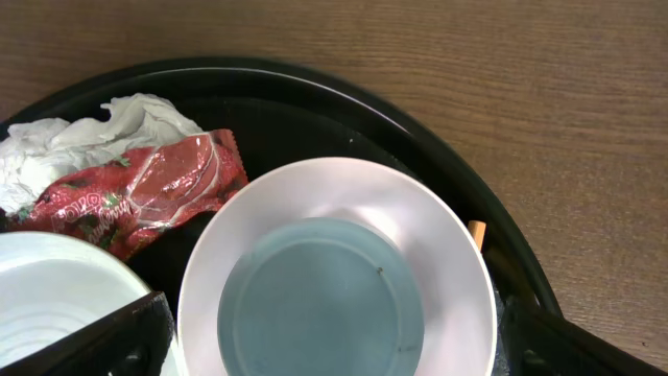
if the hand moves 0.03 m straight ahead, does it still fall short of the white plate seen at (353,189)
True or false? True.
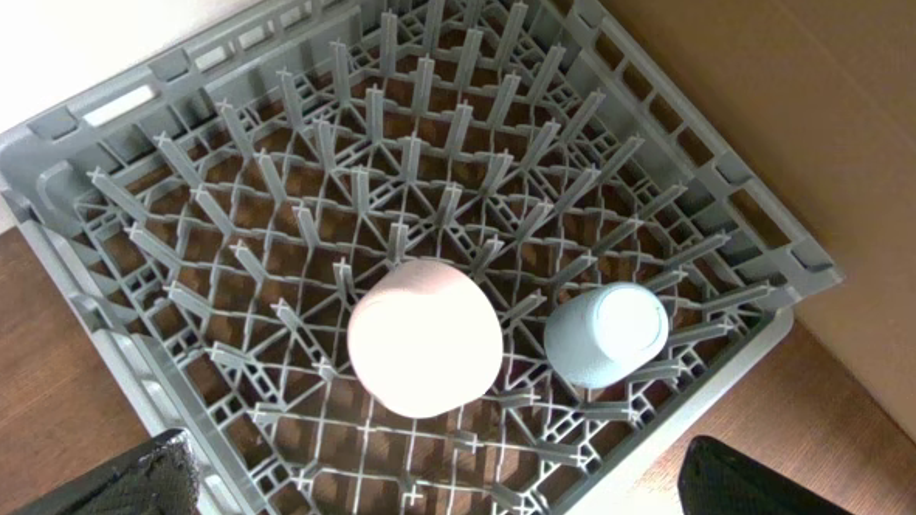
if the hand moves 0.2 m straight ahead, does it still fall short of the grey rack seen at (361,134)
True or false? True.
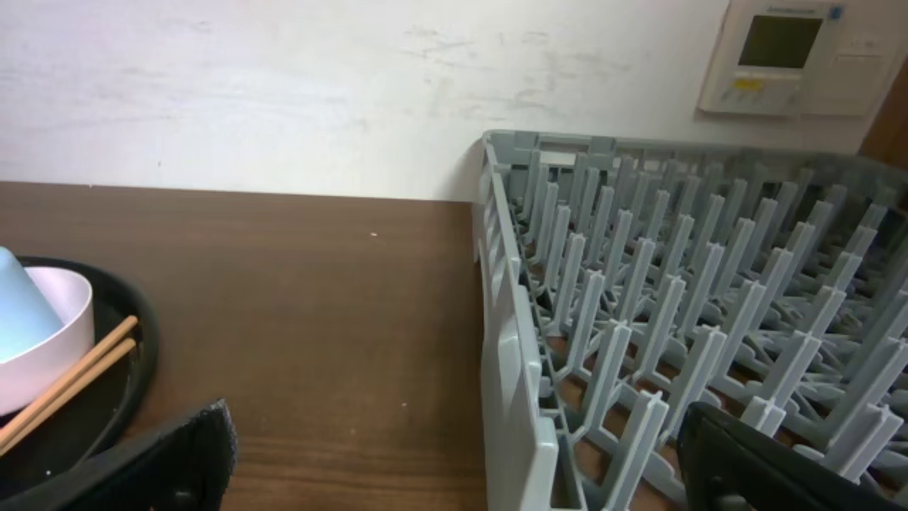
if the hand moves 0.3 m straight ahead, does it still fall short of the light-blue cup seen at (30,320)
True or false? False.
